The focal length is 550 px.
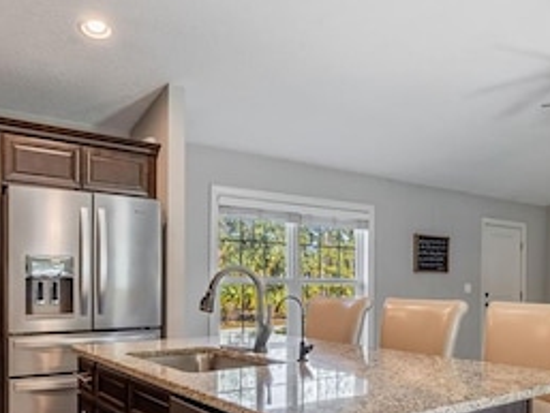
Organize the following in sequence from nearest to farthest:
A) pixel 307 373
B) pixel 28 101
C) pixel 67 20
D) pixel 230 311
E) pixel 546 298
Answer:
pixel 307 373 → pixel 67 20 → pixel 28 101 → pixel 230 311 → pixel 546 298

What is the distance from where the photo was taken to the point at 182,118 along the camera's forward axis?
13.0ft

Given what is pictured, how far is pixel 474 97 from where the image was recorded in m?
4.35

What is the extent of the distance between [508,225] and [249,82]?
14.9ft

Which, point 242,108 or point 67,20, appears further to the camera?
point 242,108

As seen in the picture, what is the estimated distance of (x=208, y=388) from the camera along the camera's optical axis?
4.63 ft

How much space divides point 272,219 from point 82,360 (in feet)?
9.49

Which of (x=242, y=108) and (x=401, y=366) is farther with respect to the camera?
(x=242, y=108)

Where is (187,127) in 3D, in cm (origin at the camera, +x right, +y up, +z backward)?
(-65, 57, -456)

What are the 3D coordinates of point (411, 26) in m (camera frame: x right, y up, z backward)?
(0.84, 1.05, -3.43)

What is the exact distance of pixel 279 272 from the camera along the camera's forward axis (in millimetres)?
5081

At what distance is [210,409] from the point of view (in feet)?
4.54

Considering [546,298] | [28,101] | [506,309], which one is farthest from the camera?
[546,298]

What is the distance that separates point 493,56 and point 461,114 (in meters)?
0.88

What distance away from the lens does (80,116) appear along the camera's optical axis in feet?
14.3

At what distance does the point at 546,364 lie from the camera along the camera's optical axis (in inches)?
76.8

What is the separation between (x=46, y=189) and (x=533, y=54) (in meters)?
3.26

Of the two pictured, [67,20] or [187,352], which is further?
[67,20]

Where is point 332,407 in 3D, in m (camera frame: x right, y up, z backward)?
(0.13, -0.45, -1.17)

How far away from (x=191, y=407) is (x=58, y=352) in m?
2.25

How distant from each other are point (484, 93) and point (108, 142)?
9.11 ft

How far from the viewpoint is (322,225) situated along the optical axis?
5.41 meters

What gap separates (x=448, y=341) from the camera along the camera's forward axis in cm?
230
